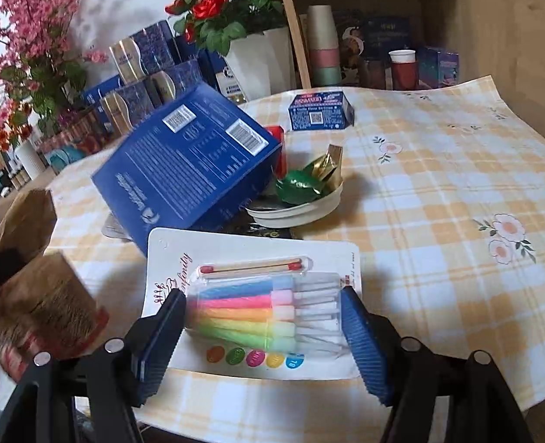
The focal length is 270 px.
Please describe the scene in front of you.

I see a table with a pale checked, flowered tablecloth, holding blue boxes and other small items. Stacked cups and potted flowers stand towards the back. In front of me is a white card with a clear plastic pack of colourful sticks on it, between two black gripper jaws.

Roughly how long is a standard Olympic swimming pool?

An Olympic swimming pool is 50 metres long.

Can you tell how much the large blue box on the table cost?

No, I can't tell what it cost from this photo.

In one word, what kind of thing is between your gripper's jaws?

Pack

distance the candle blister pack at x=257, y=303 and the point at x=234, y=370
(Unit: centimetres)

3.4 cm

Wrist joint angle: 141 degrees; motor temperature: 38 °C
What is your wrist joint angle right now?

141 degrees

